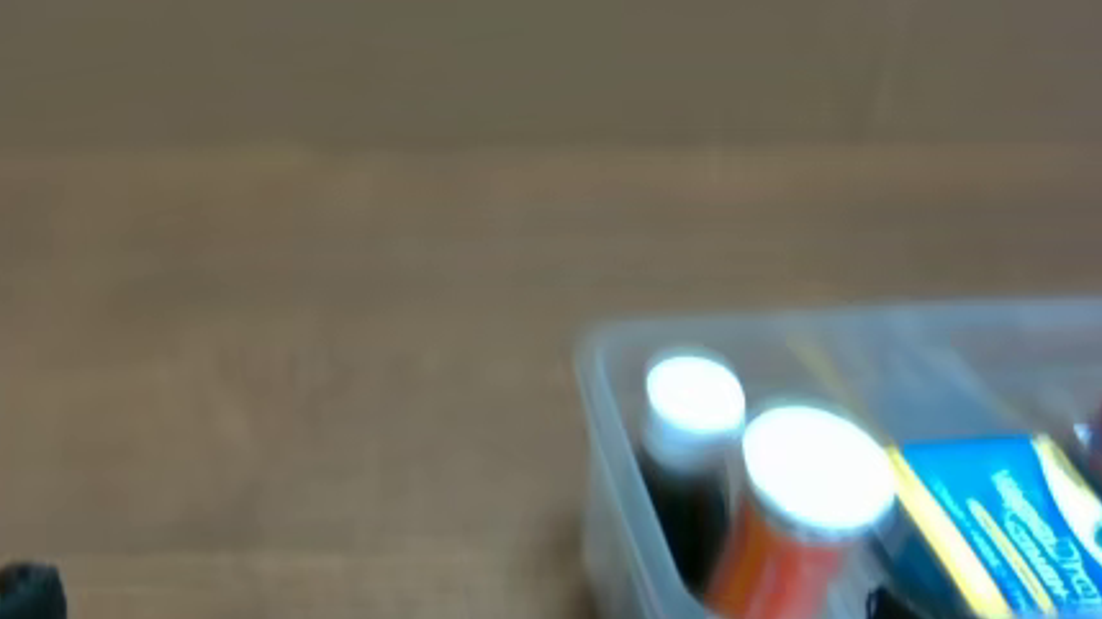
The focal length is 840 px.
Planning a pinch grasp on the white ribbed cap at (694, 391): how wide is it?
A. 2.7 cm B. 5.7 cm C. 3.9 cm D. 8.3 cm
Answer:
A
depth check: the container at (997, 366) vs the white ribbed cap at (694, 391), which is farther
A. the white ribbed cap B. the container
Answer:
B
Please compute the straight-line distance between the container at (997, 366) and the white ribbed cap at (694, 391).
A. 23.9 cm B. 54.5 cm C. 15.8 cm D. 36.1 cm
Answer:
C
